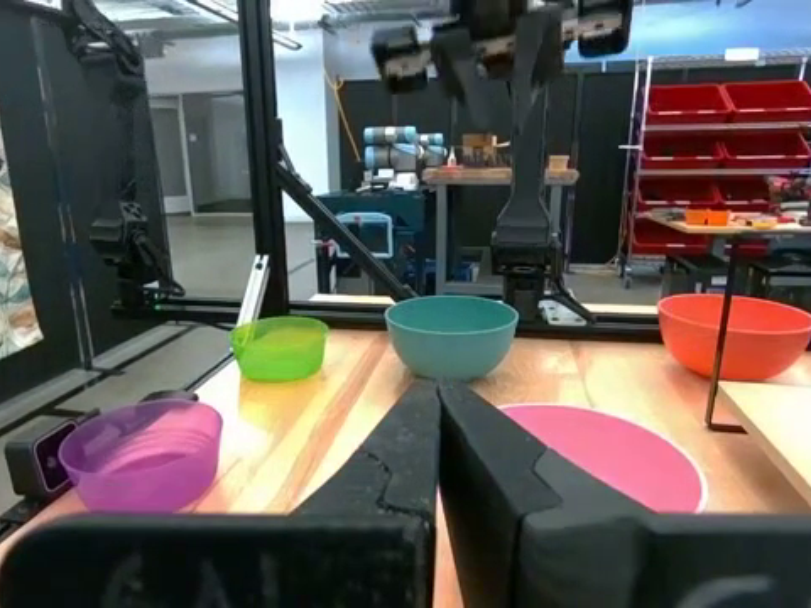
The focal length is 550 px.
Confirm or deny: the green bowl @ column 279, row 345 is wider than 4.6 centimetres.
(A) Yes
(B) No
A
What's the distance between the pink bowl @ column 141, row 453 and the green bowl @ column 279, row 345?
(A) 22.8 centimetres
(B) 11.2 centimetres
A
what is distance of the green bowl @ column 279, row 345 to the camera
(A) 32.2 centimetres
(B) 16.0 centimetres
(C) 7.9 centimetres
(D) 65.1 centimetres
D
